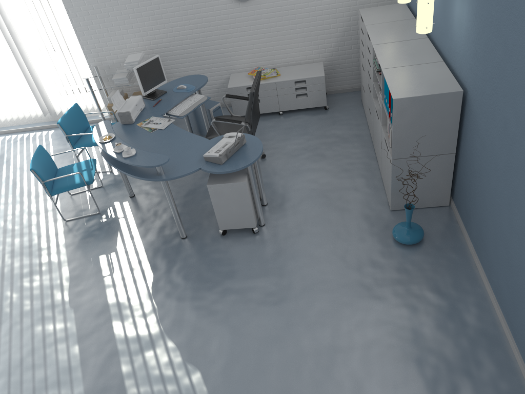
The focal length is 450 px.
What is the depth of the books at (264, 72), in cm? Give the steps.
Endpoints: (248, 73), (279, 75)
True size ≈ 41.0 cm
Apparent size = √((279 − 248)² + (75 − 73)²) = 31 px
Distance = focal length × true size / apparent size = 450 × 41.0 / 31 = 595.2 cm
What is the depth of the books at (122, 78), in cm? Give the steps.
Endpoints: (112, 78), (133, 77)
True size ≈ 27.9 cm
Apparent size = √((133 − 112)² + (78 − 77)²) = 21 px
Distance = focal length × true size / apparent size = 450 × 27.9 / 21 = 597.9 cm
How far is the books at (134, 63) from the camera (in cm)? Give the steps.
Endpoints: (125, 68), (144, 55)
True size ≈ 28.8 cm
Apparent size = √((144 − 125)² + (68 − 55)²) = 23 px
Distance = focal length × true size / apparent size = 450 × 28.8 / 23 = 563.5 cm
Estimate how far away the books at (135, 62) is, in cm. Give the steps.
Endpoints: (124, 66), (142, 56)
True size ≈ 27.9 cm
Apparent size = √((142 − 124)² + (66 − 56)²) = 21 px
Distance = focal length × true size / apparent size = 450 × 27.9 / 21 = 597.9 cm
